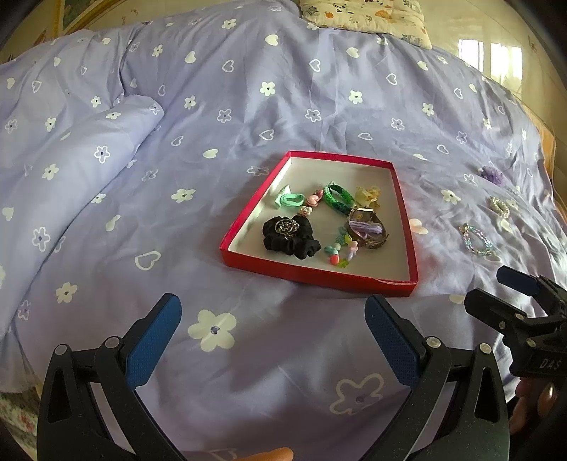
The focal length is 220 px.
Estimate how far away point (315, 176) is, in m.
0.390
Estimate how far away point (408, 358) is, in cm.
6.1
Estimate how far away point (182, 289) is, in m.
0.214
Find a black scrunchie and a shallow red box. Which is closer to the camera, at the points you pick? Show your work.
Black scrunchie: at (300, 244), depth ≈ 23.0 cm
Shallow red box: at (241, 244), depth ≈ 26.8 cm
Comparison: 23.0 < 26.8
Closer to the camera: black scrunchie
